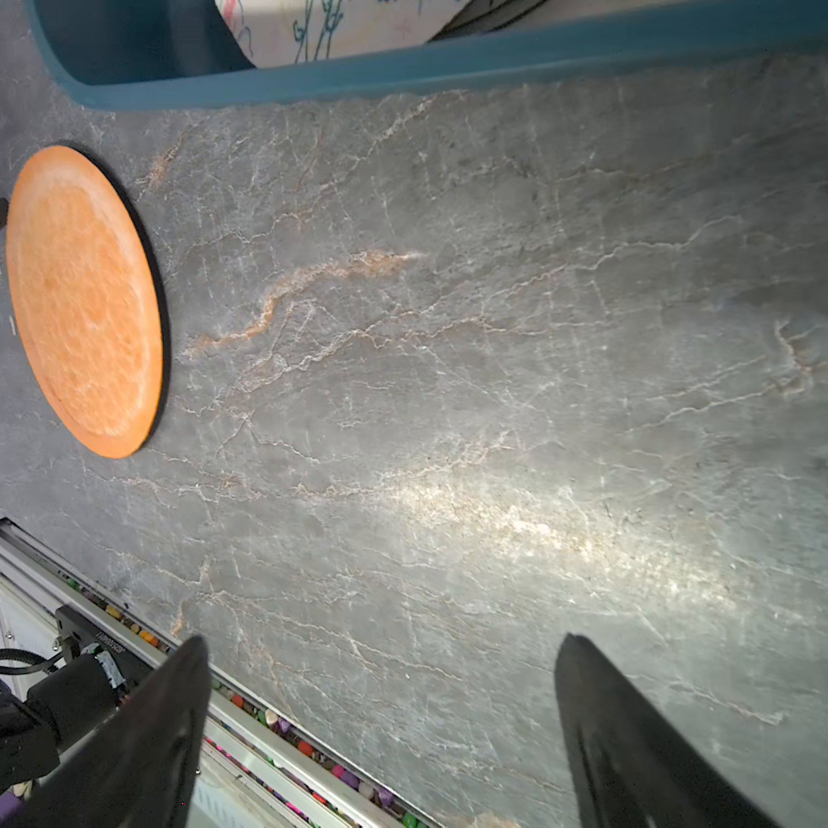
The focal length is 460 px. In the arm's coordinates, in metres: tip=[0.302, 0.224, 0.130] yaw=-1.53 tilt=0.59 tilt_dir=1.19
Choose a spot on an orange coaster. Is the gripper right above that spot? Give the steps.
Orange coaster: pixel (76, 260)
Going straight down, the gripper lands at: (529, 477)
Offset right in the image ≈ -0.326 m
Offset up in the image ≈ 0.088 m
Image right, in the arm's axes = (cos(yaw), sin(yaw)) = (cos(-1.53), sin(-1.53)) = (0.041, -0.999)
Image up, in the arm's axes = (-sin(yaw), cos(yaw)) = (0.999, 0.041)
Move = offset right · image right + offset up · image up = -0.326 · (0.041, -0.999) + 0.088 · (0.999, 0.041) = (0.075, 0.329) m
Goal = tip + move = (0.302, 0.224) + (0.075, 0.329) = (0.377, 0.553) m
Distance to move = √(0.075² + 0.329²) = 0.337 m
Lined up (within 0.02 m)? 0.337 ≥ 0.02, so no
